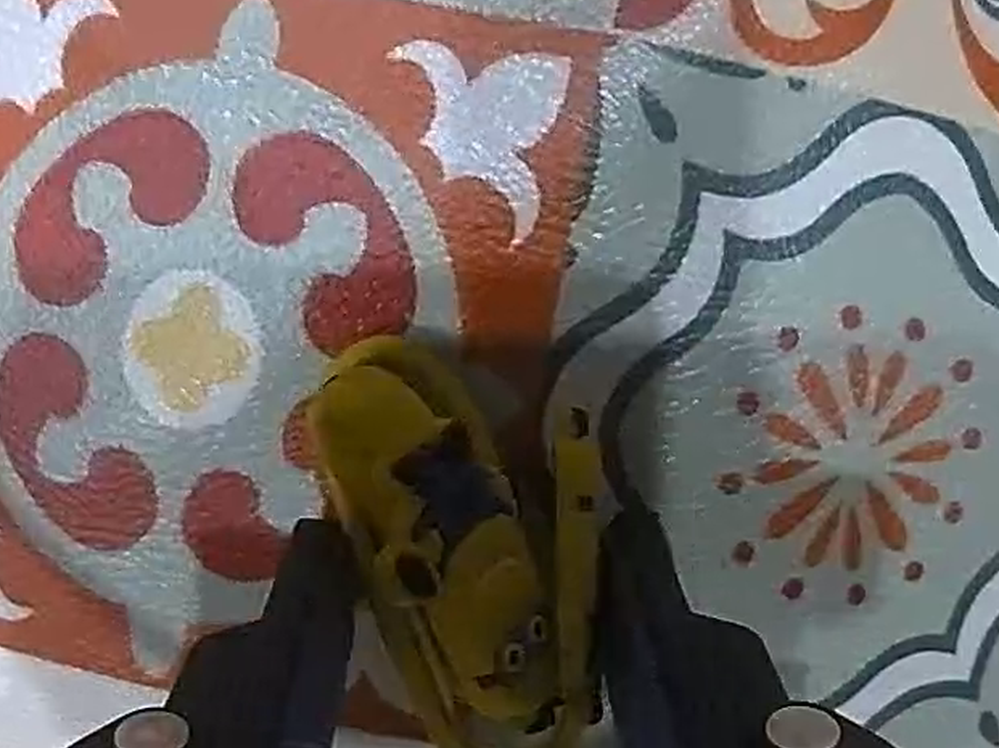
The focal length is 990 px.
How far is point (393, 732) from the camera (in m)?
0.131
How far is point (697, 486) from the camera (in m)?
0.130
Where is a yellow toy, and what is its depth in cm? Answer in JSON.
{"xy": [485, 615], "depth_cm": 10.4}
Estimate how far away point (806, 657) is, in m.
0.132
